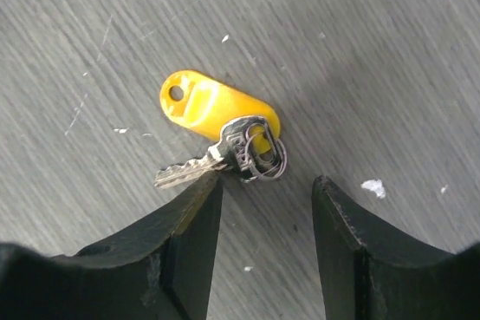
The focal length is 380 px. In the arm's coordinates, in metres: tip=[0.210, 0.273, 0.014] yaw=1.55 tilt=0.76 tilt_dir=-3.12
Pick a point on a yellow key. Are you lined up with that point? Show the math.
Yellow key: at (202, 103)
Going straight down, the gripper lands at: (265, 183)
Offset right in the image ≈ -0.024 m
Offset up in the image ≈ 0.032 m
Image right, in the arm's axes = (cos(yaw), sin(yaw)) = (cos(1.55), sin(1.55)) = (0.021, 1.000)
Image up, in the arm's axes = (-sin(yaw), cos(yaw)) = (-1.000, 0.021)
Move = offset right × image right + offset up × image up = -0.024 × (0.021, 1.000) + 0.032 × (-1.000, 0.021) = (-0.033, -0.023) m
Target = tip + move = (0.210, 0.273) + (-0.033, -0.023) = (0.177, 0.250) m
Length of the move = √((-0.033)² + (-0.023)²) = 0.040 m
Lined up (within 0.02 m)? 0.040 ≥ 0.02, so no
